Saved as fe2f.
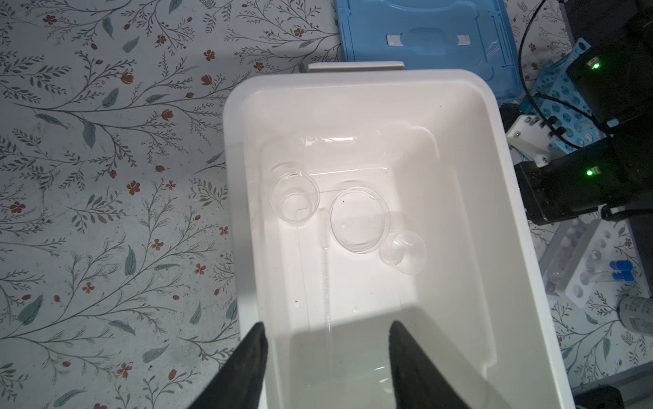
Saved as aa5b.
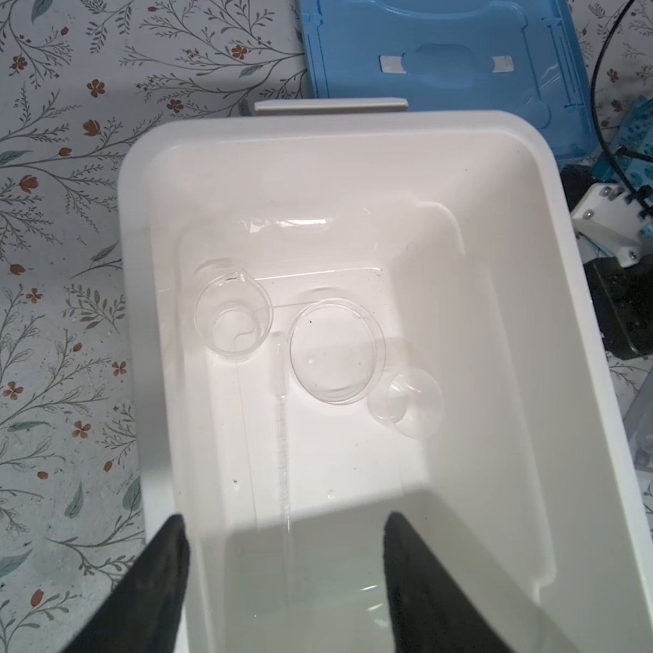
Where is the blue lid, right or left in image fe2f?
right
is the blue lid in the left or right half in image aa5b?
right
